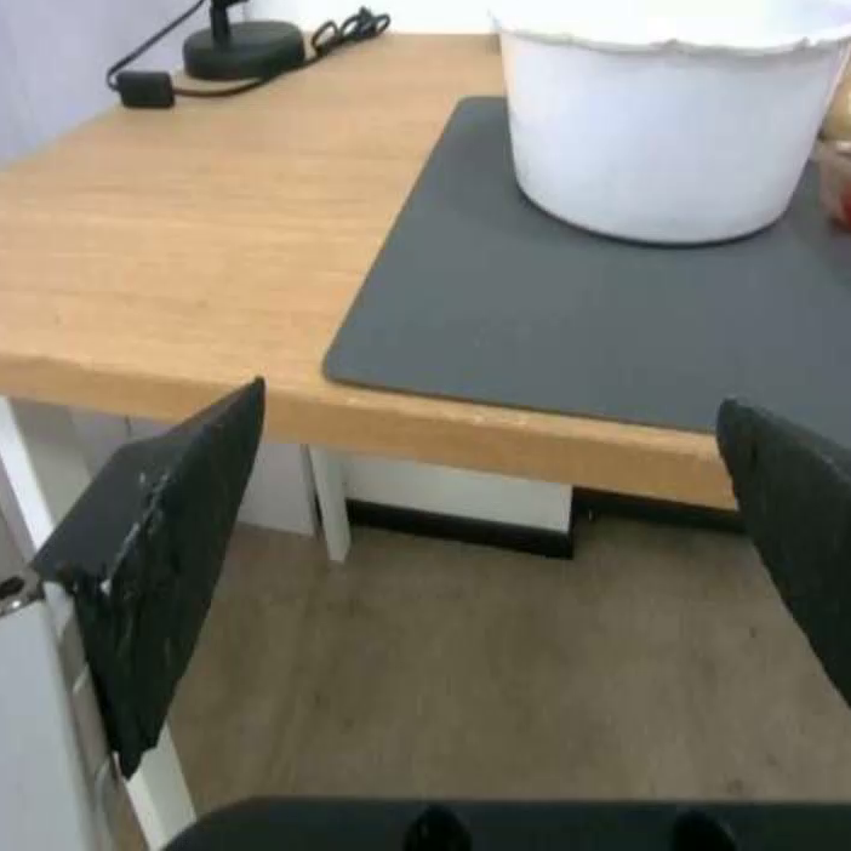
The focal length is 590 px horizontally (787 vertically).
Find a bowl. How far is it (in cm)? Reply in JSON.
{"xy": [675, 124], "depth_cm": 31.2}
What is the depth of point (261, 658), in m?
1.121
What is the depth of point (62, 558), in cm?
7.9
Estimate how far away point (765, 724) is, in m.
0.987
